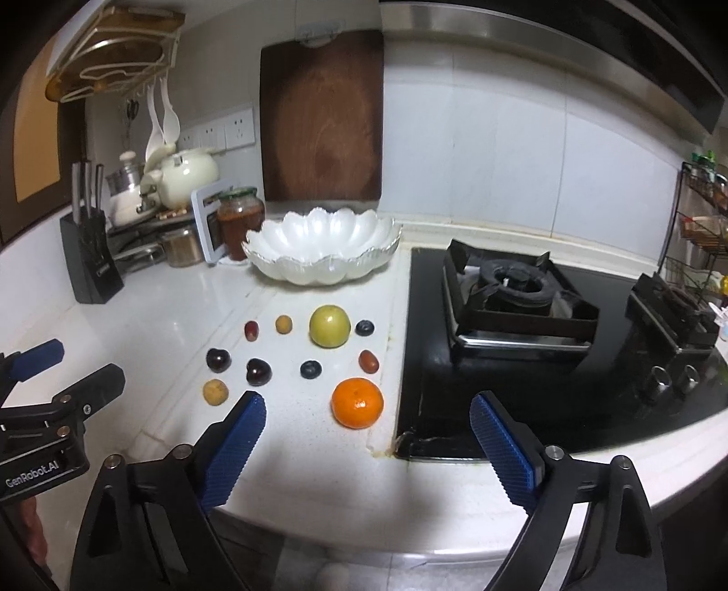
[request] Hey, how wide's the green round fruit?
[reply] Looks like 0.048 meters.
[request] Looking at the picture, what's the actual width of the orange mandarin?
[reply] Best guess: 0.046 meters.
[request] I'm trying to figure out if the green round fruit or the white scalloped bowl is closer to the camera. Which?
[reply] The green round fruit is the nearer one.
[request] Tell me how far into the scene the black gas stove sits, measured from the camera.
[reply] 0.321 meters.
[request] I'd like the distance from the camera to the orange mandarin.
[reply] 0.222 meters.
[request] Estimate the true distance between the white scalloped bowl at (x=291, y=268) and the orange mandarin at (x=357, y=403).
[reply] Around 0.229 meters.
